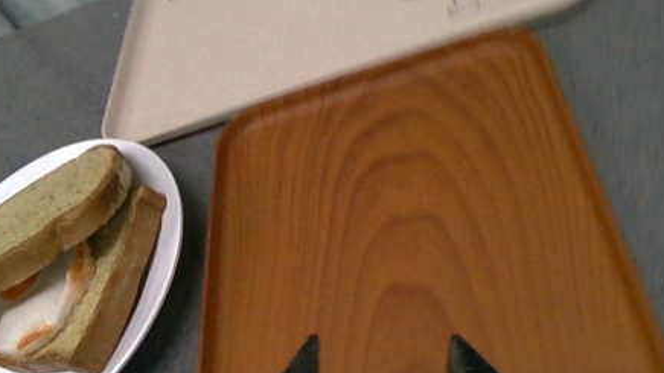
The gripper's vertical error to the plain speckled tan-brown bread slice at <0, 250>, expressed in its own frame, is 4.4 in down.
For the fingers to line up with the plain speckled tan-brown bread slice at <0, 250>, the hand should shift 7.2 in to the left.
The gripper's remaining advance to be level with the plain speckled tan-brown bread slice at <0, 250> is 7.8 in.
